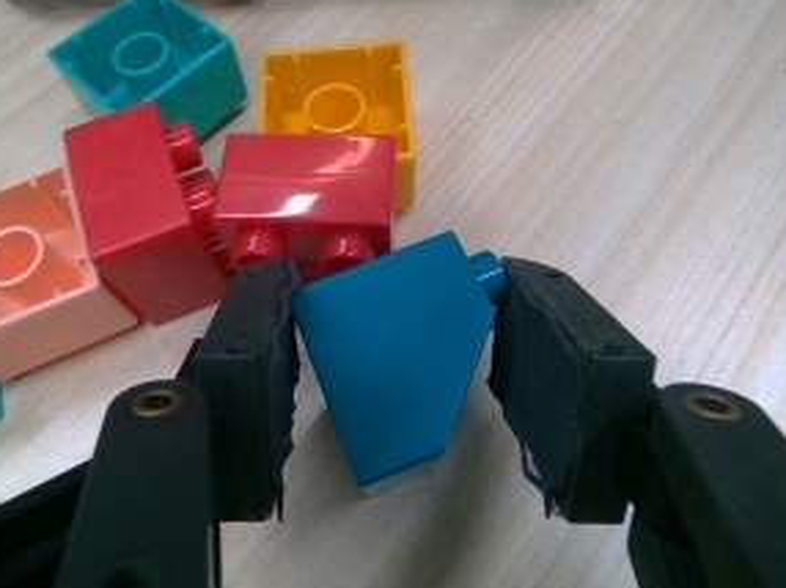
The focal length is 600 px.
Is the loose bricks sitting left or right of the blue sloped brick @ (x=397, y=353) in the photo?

Left.

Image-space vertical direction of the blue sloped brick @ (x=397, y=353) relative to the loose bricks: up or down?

Down.

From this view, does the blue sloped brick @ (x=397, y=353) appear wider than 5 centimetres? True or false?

False.

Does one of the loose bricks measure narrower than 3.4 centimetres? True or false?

True.

